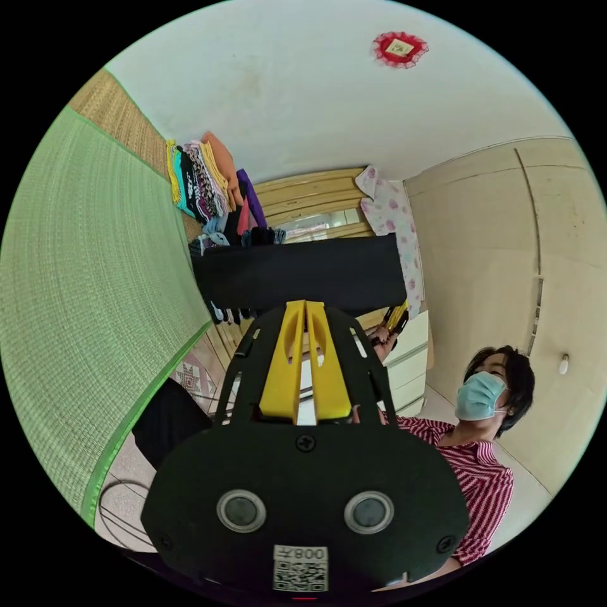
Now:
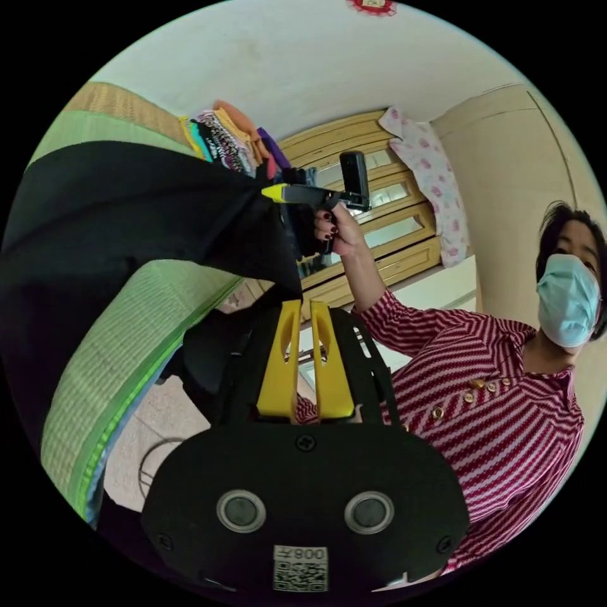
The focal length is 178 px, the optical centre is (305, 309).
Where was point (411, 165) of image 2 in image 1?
[376, 227]
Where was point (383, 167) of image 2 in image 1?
[350, 226]
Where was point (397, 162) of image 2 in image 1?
[364, 222]
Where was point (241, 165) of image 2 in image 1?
[214, 209]
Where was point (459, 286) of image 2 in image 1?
[411, 340]
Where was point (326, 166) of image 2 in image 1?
[298, 218]
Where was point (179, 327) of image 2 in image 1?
[136, 401]
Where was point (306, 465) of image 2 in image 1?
on the gripper
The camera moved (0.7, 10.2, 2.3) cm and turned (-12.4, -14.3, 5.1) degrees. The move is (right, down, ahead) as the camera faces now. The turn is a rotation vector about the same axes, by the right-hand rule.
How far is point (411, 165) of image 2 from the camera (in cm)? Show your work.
In image 1: (376, 227)
Lens distortion: too large to triangulate
Depth by eye ≈ 109.7 cm
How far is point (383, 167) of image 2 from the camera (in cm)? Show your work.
In image 1: (350, 226)
Lens distortion: too large to triangulate
Depth by eye ≈ 119.1 cm
